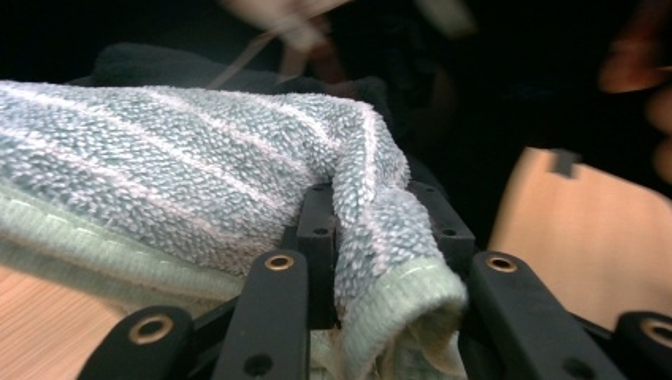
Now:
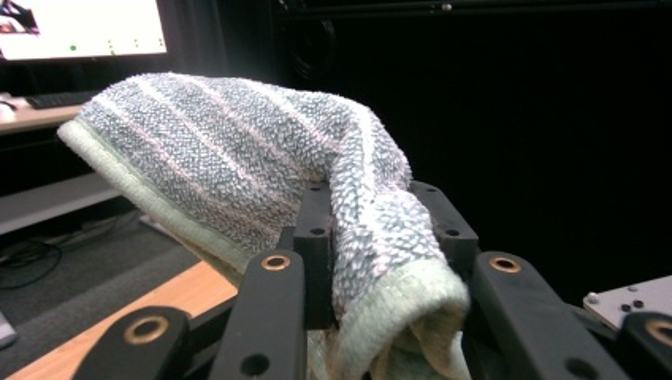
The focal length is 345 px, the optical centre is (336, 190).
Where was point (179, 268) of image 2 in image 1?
hidden
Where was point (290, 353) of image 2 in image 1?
on the gripper
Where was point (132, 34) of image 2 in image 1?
out of view
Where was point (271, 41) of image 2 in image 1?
out of view
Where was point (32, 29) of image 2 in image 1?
out of view
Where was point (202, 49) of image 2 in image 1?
out of view
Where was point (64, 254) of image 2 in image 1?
out of view
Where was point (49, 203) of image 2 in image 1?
out of view
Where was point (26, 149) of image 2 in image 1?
out of view
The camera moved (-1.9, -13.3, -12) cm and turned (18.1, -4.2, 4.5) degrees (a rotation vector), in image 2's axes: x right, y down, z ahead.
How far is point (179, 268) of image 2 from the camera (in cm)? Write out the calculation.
Match in image 1: hidden, so can't triangulate
Depth ≈ 159.4 cm
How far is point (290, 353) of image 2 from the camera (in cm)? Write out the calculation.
Match in image 1: it moves with the camera, so can't triangulate
Depth ≈ 4.9 cm
